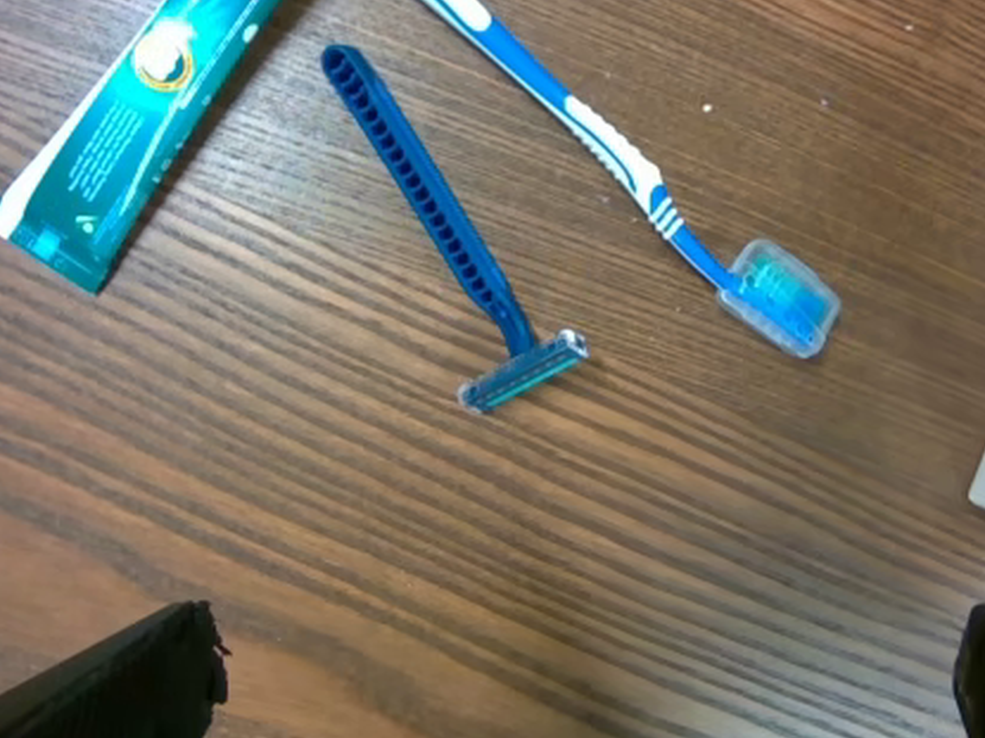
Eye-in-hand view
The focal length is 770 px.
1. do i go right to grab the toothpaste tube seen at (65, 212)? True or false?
false
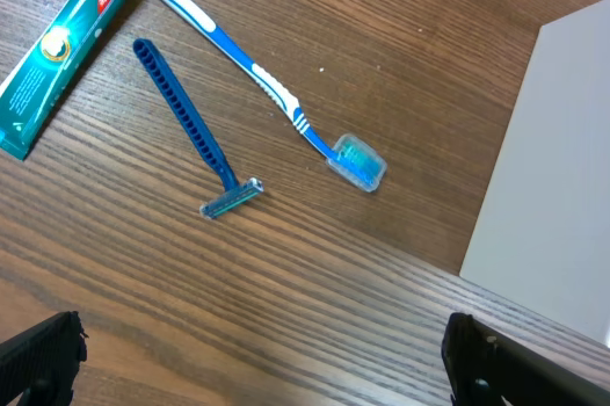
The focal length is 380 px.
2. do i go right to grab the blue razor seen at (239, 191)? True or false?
false
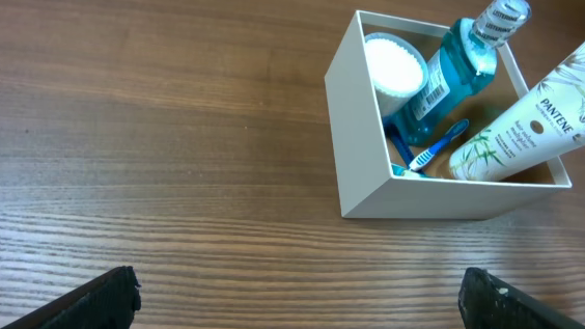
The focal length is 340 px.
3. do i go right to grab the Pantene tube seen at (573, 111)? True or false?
true
